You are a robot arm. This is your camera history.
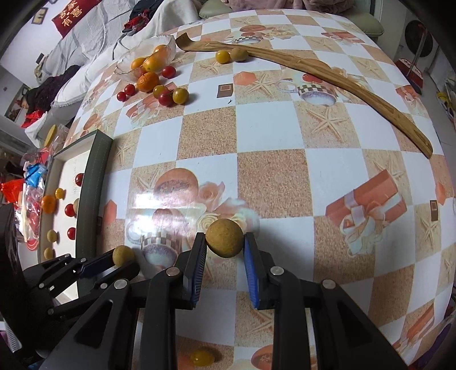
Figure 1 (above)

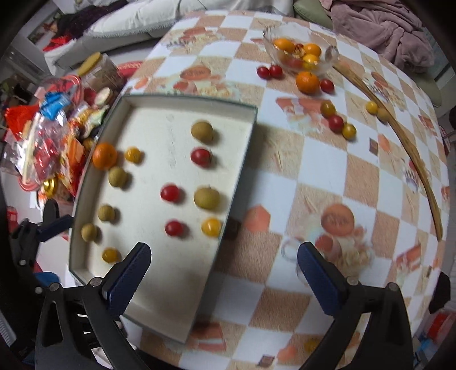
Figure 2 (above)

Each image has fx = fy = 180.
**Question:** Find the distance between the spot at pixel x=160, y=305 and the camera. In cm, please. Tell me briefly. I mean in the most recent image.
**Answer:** About 18.5 centimetres.

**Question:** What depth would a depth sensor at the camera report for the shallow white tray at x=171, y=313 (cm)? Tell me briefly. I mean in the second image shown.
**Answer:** 18.2 centimetres from the camera.

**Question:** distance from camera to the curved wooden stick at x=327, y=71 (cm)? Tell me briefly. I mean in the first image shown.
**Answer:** It's about 15.4 centimetres away.

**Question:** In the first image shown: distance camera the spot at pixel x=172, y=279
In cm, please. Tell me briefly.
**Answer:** Estimated at 6.9 centimetres.

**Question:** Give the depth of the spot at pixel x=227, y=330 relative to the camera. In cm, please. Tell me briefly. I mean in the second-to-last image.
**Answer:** 12.6 centimetres, roughly.

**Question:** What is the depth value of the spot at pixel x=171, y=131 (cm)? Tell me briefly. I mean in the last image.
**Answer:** Somewhere near 21.7 centimetres.

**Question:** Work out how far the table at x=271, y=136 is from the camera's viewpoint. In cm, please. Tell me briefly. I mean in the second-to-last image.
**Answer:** I'd estimate 16.2 centimetres.

